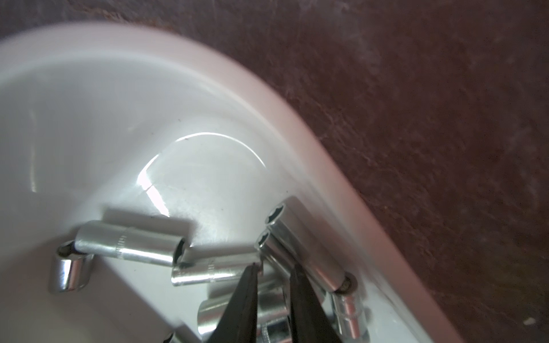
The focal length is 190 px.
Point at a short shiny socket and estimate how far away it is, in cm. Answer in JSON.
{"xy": [349, 313], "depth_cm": 10.7}
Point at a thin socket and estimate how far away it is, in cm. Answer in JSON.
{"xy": [222, 268], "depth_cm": 10.2}
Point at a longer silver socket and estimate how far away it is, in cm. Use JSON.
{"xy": [101, 238], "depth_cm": 9.2}
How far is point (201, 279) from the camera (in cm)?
10.3
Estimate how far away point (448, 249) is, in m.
0.115
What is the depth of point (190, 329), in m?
0.119
